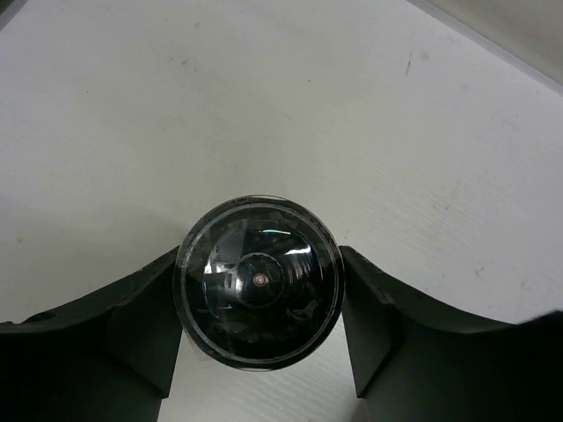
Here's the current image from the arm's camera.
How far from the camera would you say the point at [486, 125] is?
0.316 m.
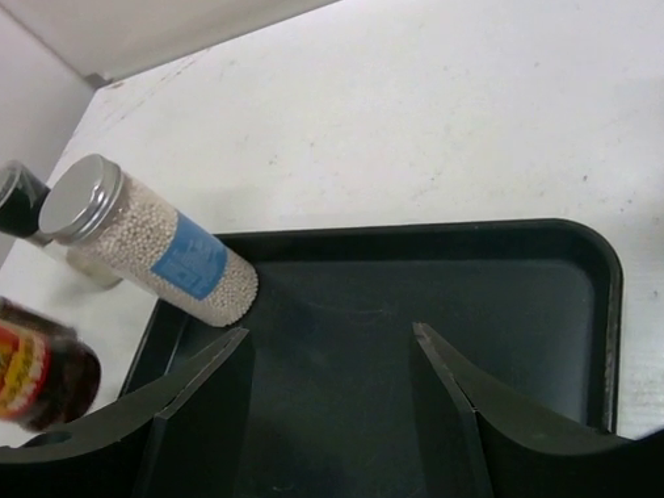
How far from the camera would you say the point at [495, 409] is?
0.082 m.
